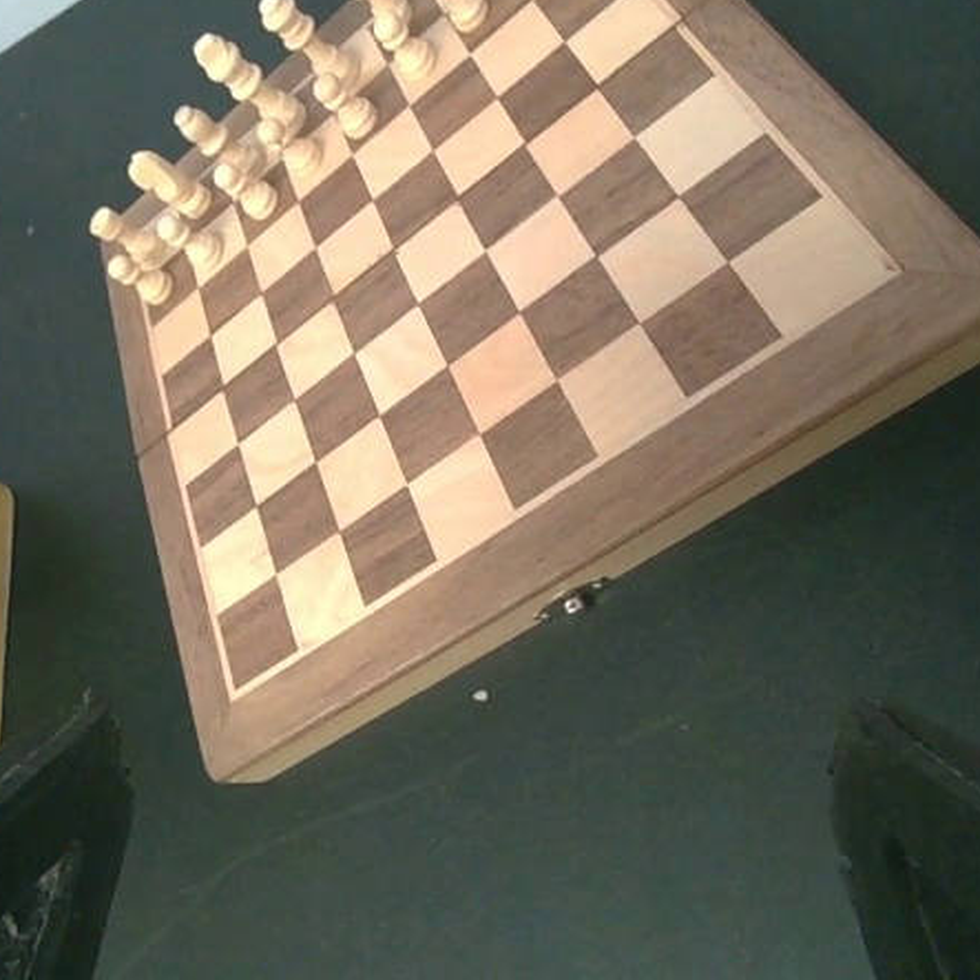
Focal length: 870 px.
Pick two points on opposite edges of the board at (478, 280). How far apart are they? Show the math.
Real size ~ 28.7 cm
Endpoints: (145, 477), (818, 81)
Size in the image = sqrt((818 - 145)**2 + (477 - 81)**2) = 781 px
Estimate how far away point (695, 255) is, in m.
0.257
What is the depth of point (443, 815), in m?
0.274
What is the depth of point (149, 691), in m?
0.362
